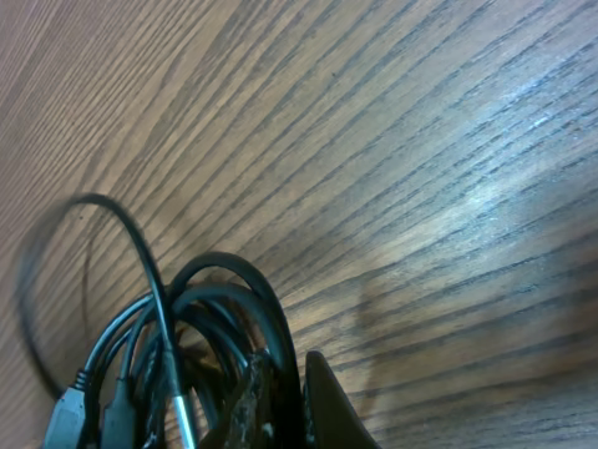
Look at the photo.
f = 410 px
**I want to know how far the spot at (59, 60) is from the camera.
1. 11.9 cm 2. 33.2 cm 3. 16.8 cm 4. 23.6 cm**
4. 23.6 cm

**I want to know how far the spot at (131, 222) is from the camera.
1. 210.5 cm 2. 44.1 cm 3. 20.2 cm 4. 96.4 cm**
3. 20.2 cm

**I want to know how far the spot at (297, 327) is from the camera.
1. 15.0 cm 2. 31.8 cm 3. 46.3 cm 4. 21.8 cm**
1. 15.0 cm

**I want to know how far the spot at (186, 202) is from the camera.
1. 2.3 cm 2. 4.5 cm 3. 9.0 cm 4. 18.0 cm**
4. 18.0 cm

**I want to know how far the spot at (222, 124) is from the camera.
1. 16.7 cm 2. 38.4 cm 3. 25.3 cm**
1. 16.7 cm

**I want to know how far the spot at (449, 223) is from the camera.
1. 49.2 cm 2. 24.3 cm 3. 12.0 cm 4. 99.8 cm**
3. 12.0 cm

